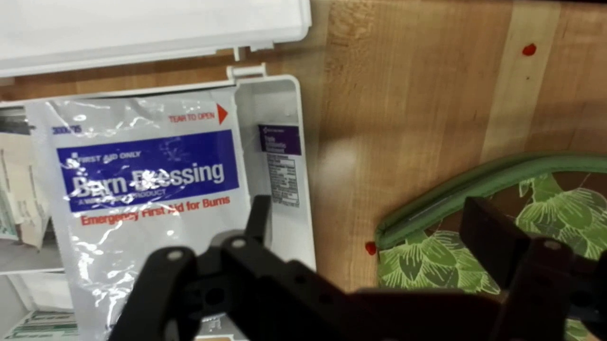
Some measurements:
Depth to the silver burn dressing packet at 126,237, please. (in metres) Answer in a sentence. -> The distance between the lens and the silver burn dressing packet at 126,237 is 0.206 metres.
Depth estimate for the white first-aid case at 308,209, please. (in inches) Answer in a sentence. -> The white first-aid case at 308,209 lies at roughly 9.5 inches from the camera.
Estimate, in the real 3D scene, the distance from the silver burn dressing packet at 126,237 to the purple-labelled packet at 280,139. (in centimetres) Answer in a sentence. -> The direct distance between the silver burn dressing packet at 126,237 and the purple-labelled packet at 280,139 works out to 11.0 centimetres.
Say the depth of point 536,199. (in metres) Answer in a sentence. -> The camera is separated from point 536,199 by 0.208 metres.
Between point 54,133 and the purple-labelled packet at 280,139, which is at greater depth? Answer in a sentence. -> Between point 54,133 and the purple-labelled packet at 280,139, the object deeper in the scene is the purple-labelled packet at 280,139.
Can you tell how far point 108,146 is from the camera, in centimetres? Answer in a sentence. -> Along the camera's viewing axis, point 108,146 is 19.2 centimetres out.
